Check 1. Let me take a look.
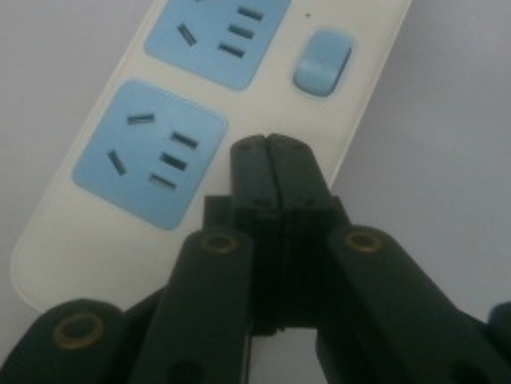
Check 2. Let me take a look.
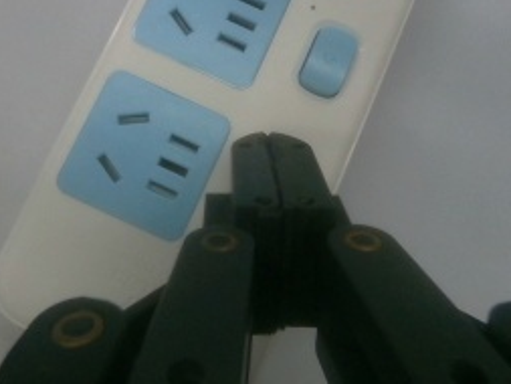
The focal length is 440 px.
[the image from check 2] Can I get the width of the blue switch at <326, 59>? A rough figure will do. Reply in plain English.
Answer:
Edge to edge, the blue switch at <326, 59> spans 1 cm.
